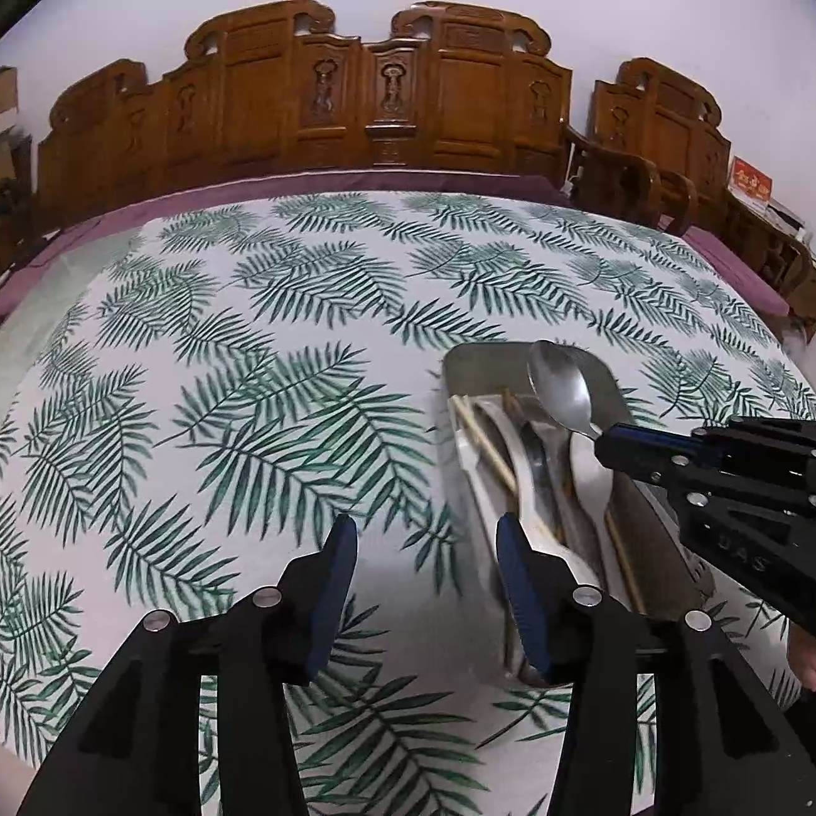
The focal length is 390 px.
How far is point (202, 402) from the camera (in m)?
0.27
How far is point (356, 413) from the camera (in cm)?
27.8
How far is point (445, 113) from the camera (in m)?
0.94
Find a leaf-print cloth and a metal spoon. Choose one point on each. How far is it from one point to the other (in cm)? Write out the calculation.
Leaf-print cloth: pixel (241, 383), depth ≈ 28.6 cm
Metal spoon: pixel (559, 386), depth ≈ 18.4 cm
Gap in the image plane ≈ 21.7 cm
Depth gap = 28.6 - 18.4 = 10.2 cm
Straight-line distance = √(gap in the image plane² + depth gap²) = √(21.7² + 10.2²) = 24.0 cm
